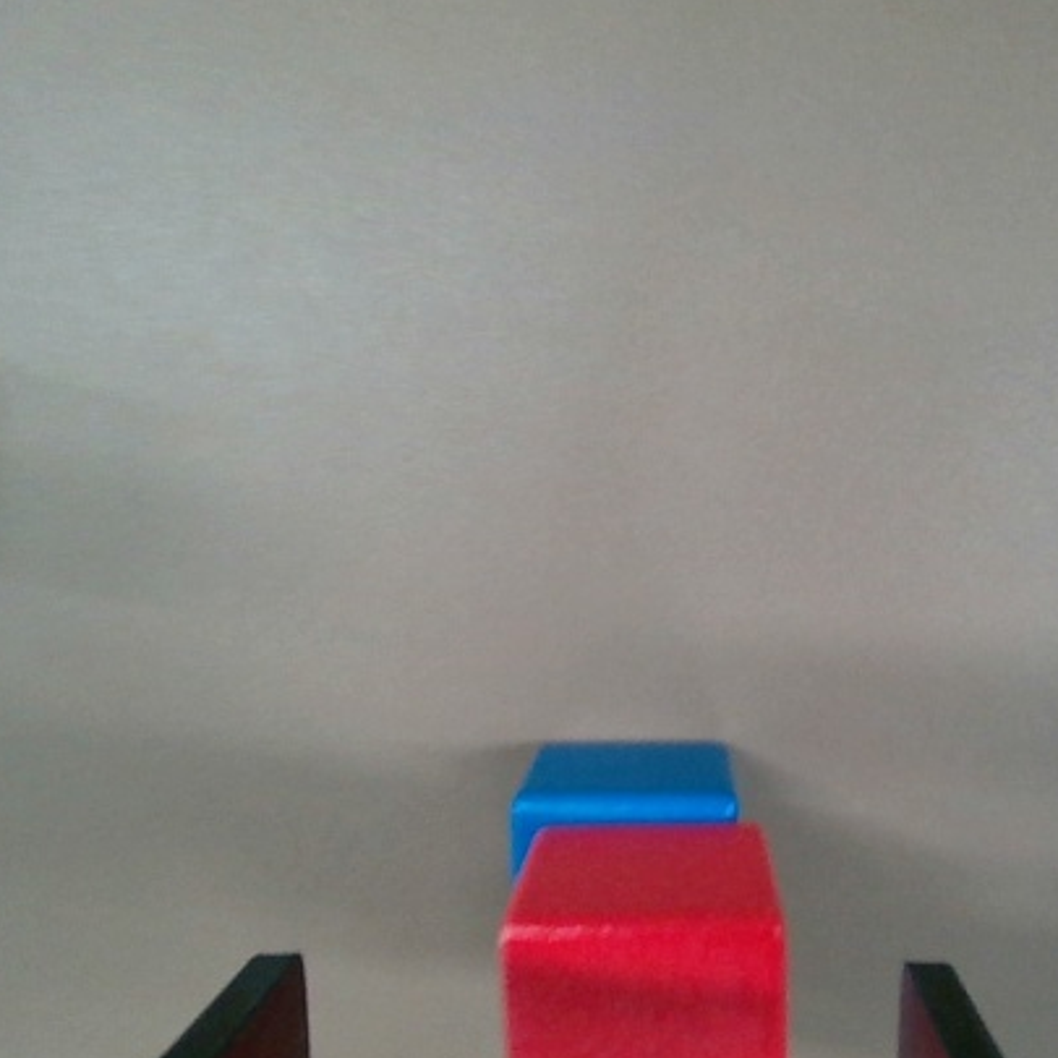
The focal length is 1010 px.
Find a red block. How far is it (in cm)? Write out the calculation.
Pixel: (646, 1035)
Edge pixels: (506, 1004), (788, 998)
Apparent size = √((788 - 506)² + (1004 - 998)²) = 282 px
Real size ≈ 4.8 cm
Distance = focal length × real size / apparent size = 1010 × 4.8 / 282 = 17.2 cm
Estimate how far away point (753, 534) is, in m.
0.260
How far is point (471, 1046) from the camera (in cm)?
27.7
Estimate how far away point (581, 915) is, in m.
0.177
